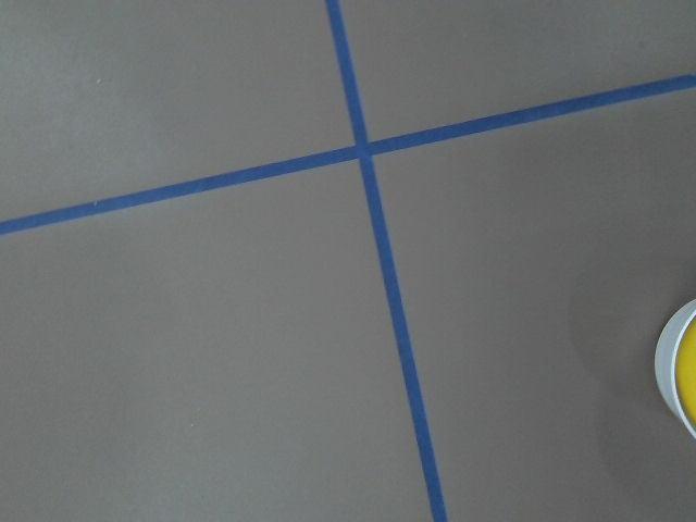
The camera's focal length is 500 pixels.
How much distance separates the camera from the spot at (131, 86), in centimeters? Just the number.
38.5
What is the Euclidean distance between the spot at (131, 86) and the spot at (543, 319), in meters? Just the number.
0.353
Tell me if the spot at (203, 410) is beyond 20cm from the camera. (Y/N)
Y
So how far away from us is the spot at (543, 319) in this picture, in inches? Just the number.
14.2
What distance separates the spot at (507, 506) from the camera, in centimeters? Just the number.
36.1
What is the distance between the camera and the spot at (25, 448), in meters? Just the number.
0.387
